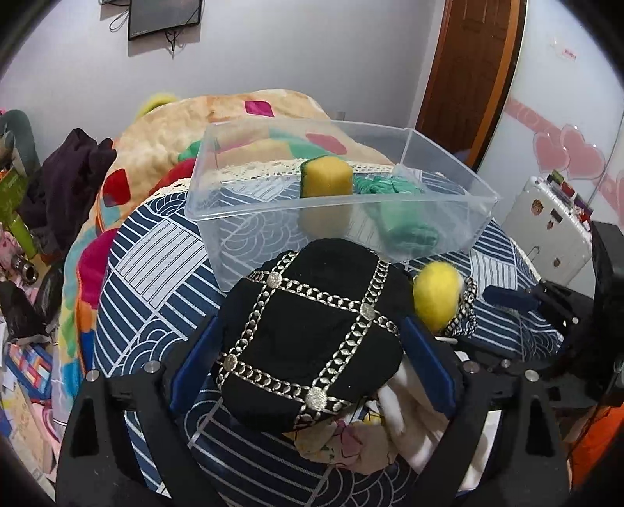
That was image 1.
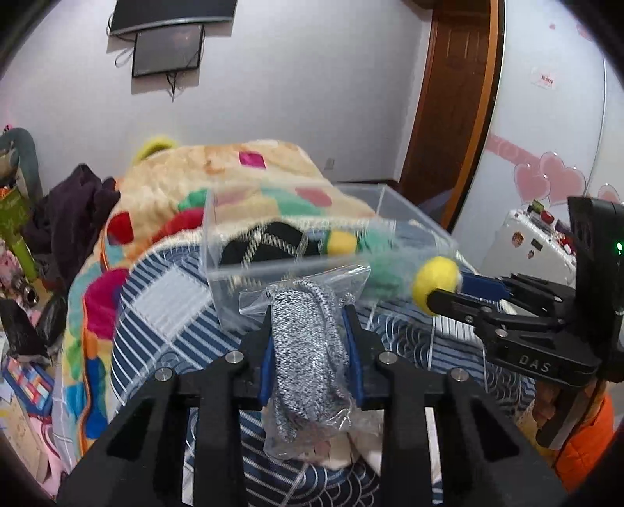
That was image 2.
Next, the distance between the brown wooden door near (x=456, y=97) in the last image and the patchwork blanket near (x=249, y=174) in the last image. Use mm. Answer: 1929mm
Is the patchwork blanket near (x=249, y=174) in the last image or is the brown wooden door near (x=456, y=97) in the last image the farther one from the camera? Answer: the brown wooden door
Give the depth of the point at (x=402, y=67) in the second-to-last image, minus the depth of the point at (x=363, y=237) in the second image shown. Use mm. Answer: 1175mm
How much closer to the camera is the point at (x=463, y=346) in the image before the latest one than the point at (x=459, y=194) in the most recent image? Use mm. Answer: 1017mm
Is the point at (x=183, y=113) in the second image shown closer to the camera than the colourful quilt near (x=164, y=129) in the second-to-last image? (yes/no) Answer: no
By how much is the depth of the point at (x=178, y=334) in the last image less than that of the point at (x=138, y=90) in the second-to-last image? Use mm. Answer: 637mm
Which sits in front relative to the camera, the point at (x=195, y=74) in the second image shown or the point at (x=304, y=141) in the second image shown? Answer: the point at (x=195, y=74) in the second image shown
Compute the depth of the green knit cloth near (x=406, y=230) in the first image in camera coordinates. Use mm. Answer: 166mm
